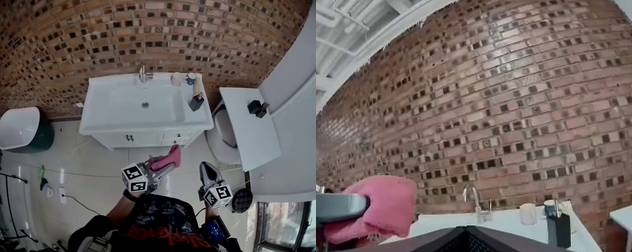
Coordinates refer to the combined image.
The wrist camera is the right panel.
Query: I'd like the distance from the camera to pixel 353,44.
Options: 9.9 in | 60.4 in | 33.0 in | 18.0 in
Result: 60.4 in
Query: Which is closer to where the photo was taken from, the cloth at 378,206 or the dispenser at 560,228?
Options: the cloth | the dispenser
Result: the cloth
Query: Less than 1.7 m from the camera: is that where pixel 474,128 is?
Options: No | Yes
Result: Yes
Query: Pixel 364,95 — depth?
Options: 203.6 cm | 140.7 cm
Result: 140.7 cm
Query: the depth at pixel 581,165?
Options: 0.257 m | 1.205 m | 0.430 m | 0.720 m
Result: 0.720 m
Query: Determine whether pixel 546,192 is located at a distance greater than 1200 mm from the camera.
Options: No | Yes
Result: No
